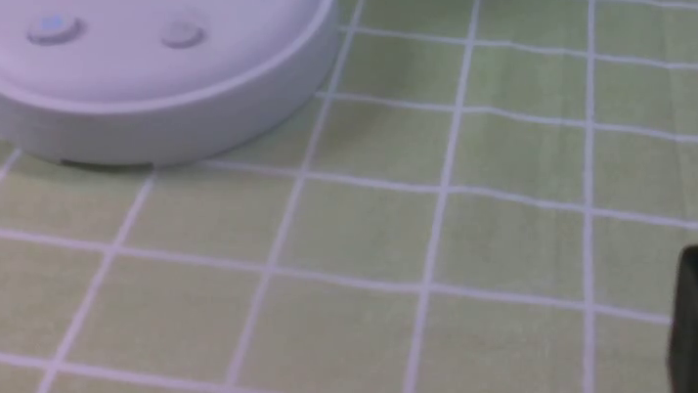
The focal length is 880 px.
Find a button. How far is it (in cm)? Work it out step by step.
Position in the image: (54, 29)
Edges: (28, 29), (80, 29)
Size in pixels = 80 - 28 = 52 px
True size ~ 1.6 cm
Distance = focal length * true size / size in pixels = 880 * 1.6 / 52 = 27.1 cm
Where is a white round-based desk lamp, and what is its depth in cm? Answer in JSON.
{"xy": [146, 18], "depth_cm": 30.4}
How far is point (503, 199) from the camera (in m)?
0.292
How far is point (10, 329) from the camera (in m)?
0.249
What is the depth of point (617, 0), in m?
0.374
